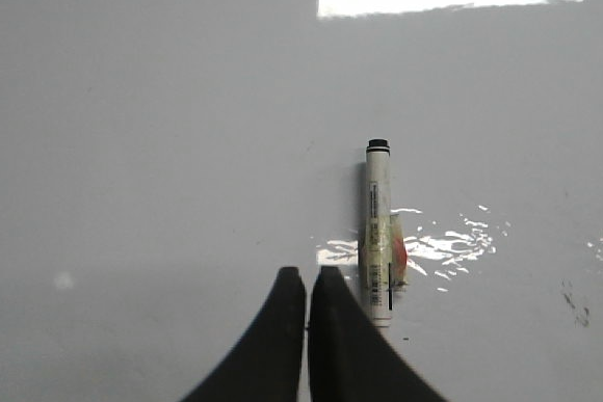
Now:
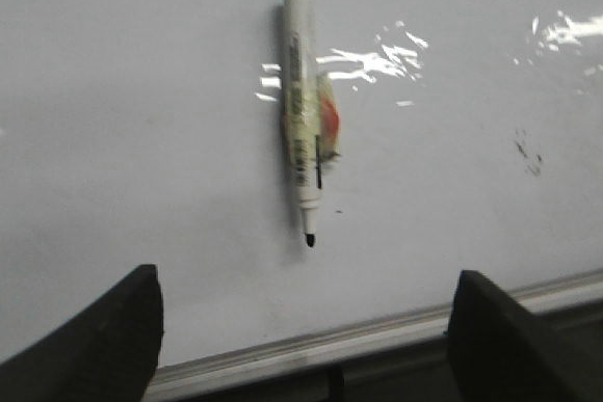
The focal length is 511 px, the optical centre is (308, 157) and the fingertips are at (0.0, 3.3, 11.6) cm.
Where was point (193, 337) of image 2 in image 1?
out of view
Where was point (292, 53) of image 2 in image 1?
[372, 196]
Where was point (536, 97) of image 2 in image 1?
[579, 254]
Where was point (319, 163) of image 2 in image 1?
[390, 288]
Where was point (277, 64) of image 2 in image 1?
[358, 207]
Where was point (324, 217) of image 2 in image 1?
[394, 341]
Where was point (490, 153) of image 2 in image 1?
[540, 300]
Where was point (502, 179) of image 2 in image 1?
[553, 326]
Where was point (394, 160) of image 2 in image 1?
[455, 297]
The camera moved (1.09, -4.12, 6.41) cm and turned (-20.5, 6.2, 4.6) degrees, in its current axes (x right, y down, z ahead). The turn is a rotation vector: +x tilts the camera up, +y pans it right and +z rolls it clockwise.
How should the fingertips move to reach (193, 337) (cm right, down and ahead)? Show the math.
In image 1: out of view, so can't triangulate
Depth ~ 28.5 cm
Right of the camera ~ -6.3 cm
Down from the camera ~ 9.9 cm
From the fingertips = (right, down, depth) - fingertips = (-6.3, 9.9, 28.5) - (0.0, 3.3, 11.6) = (-6.3, 6.6, 16.9) cm
Between the fingers? no
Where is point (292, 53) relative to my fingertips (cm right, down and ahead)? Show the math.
In image 1: (372, 196)
Lens distortion: small
Without the rotation = (372, 196) rotated by (20.5, -6.2, -4.6) degrees = (313, 6)
Disparity in y = 6 - 53 = -47 px
Pixels from centre = 6 - 157 = -151 px
Depth = (focal length * move down - pixels from centre * move ahead) / disparity = (511 * (-4.12) - (-151) * 6.41) / (-47) = (-2105.32 - (-967.91)) / (-47) = -1137.41 / (-47) = 24.2 cm
Right of the camera = (x - centre x) * depth / focal length = (292 - 308) * 24.2 / 511 = -0.8 cm
Down from the camera = (y - centre y) * depth / focal length = (53 - 157) * 24.2 / 511 = -4.9 cm
From the fingertips = (right, down, depth) - fingertips = (-0.8, -4.9, 24.2) - (0.0, 3.3, 11.6) = (-0.8, -8.2, 12.6) cm
Between the fingers? no
